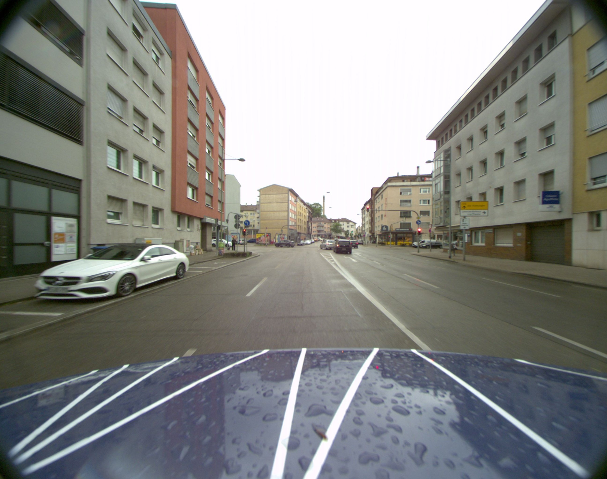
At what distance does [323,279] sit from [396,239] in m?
58.3

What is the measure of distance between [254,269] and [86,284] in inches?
305

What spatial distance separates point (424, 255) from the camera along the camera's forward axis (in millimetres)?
22958

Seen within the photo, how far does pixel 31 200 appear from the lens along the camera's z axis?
766 centimetres

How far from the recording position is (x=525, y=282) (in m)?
9.24

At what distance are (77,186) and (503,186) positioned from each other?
26727mm

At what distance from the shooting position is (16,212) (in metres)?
7.28

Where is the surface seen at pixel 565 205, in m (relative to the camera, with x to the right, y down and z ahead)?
(15.00, -2.12, 12.26)

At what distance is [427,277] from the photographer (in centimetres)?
958

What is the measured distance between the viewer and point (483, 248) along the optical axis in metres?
19.3

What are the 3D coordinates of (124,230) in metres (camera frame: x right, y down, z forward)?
(-9.81, -0.59, 11.63)

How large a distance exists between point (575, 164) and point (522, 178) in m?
3.12

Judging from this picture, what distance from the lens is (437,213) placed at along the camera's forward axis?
26407 millimetres

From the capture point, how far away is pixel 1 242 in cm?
686

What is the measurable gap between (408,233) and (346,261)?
46.7 m

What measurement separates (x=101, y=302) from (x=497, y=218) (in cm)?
2423

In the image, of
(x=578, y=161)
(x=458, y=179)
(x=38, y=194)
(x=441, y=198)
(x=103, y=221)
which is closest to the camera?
(x=38, y=194)

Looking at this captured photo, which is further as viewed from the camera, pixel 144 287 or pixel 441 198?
pixel 441 198

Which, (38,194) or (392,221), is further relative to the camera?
(392,221)

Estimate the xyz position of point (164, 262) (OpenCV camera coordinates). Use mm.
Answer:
(-5002, 745, 7607)

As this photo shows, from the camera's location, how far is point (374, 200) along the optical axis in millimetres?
70012

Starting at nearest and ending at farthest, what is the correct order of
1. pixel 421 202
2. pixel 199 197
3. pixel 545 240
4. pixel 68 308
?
pixel 68 308
pixel 545 240
pixel 199 197
pixel 421 202

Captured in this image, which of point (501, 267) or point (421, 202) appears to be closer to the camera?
point (501, 267)
